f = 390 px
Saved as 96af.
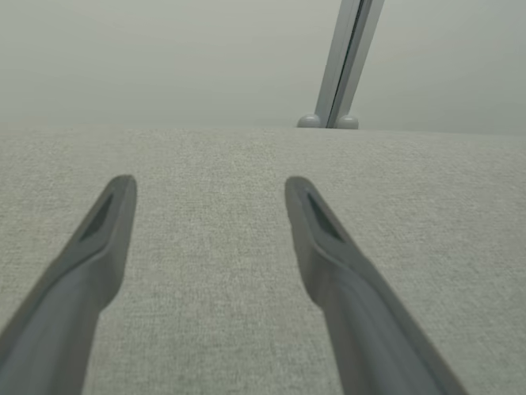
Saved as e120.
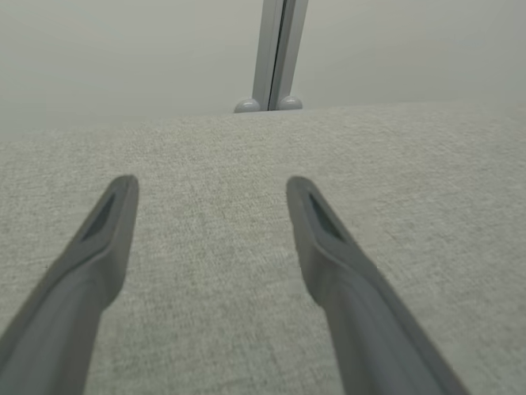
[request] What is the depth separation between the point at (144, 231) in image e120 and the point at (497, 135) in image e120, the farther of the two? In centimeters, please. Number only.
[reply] 11.2
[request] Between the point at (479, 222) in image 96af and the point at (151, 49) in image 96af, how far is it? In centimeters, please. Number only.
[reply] 48.0
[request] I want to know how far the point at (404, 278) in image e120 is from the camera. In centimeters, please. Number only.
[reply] 14.6
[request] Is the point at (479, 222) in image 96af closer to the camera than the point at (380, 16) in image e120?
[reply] Yes.
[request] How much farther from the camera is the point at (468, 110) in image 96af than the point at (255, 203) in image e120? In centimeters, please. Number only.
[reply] 54.7
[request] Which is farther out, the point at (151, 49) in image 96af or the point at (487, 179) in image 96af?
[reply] point at (151, 49) in image 96af
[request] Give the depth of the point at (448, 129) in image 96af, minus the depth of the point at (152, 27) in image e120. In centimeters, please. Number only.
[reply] 28.6
